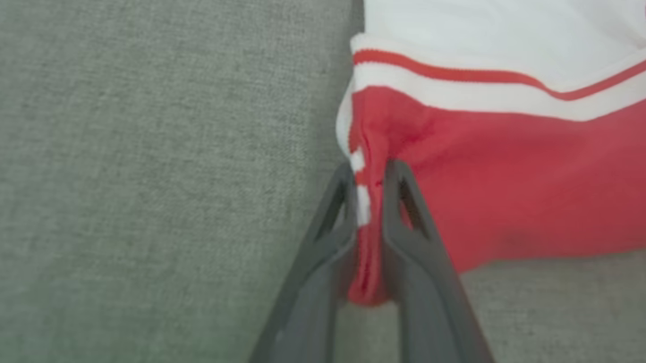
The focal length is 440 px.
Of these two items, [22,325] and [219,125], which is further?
[219,125]

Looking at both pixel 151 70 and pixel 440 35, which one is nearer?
pixel 151 70

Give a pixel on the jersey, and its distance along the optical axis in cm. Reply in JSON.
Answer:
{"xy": [597, 171], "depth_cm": 14.0}

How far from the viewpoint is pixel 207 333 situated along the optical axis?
11.0 cm

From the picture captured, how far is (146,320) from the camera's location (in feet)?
0.356

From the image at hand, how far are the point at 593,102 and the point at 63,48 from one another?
185mm

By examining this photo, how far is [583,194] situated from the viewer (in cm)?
13.7

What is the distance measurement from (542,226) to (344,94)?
7.8 cm

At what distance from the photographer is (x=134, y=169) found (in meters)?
0.124

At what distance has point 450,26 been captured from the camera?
165 millimetres

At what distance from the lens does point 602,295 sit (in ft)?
0.432

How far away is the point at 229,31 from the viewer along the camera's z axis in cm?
15.4

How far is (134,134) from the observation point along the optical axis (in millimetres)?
129

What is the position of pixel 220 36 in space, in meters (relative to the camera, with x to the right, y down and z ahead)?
(-0.035, -0.050, 0.152)

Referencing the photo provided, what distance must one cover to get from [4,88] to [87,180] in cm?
3.9

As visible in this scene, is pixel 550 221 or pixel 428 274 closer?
pixel 428 274

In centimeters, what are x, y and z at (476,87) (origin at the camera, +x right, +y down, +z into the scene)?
(5.4, -3.3, 14.7)

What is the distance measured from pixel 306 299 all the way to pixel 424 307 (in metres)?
0.019
